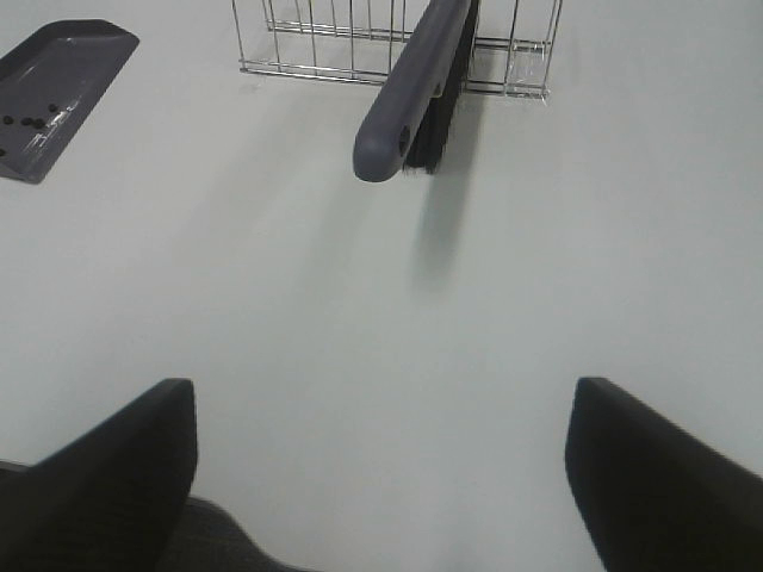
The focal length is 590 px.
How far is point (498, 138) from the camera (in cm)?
53.2
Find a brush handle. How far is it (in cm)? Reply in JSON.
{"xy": [417, 78], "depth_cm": 37.3}
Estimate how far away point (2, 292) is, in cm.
42.8
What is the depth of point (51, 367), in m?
0.390
